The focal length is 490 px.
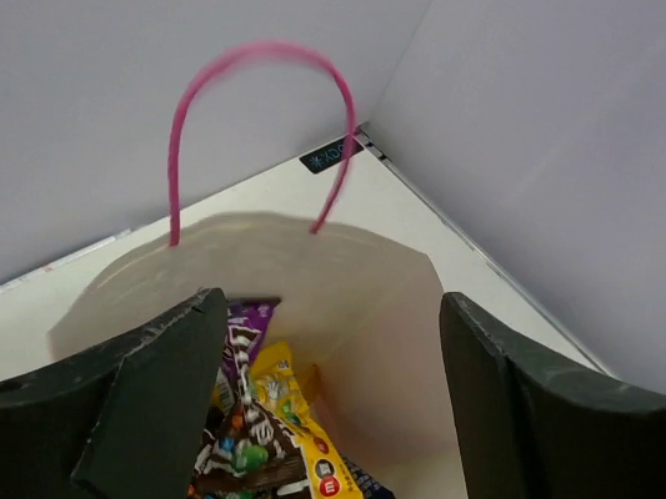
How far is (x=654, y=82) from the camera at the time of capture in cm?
50.2

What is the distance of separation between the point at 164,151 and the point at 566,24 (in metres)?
0.45

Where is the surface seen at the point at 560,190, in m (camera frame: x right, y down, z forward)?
(0.293, -0.076, 0.619)

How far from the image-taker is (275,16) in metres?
0.45

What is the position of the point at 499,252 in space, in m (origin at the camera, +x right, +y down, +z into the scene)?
(0.247, 0.005, 0.722)

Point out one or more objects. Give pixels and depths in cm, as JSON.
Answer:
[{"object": "brown packet", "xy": [253, 453], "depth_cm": 27.8}, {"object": "yellow packet", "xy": [300, 436], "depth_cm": 29.3}, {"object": "pink loop handle", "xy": [258, 61], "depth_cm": 47.7}, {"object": "purple wrapper", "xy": [248, 329], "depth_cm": 29.2}]

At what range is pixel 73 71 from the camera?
0.34 meters

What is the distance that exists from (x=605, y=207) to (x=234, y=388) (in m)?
0.51

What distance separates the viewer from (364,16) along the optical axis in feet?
1.80

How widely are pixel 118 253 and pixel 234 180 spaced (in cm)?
17.1

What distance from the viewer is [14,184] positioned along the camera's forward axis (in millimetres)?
381

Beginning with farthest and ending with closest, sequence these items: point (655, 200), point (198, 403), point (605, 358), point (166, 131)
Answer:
1. point (605, 358)
2. point (655, 200)
3. point (166, 131)
4. point (198, 403)

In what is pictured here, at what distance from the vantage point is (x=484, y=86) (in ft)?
2.06

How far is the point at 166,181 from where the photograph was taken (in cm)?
51.8

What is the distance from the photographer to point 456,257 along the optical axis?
0.66 meters

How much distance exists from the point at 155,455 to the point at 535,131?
617 mm

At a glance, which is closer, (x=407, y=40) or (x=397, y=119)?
(x=407, y=40)
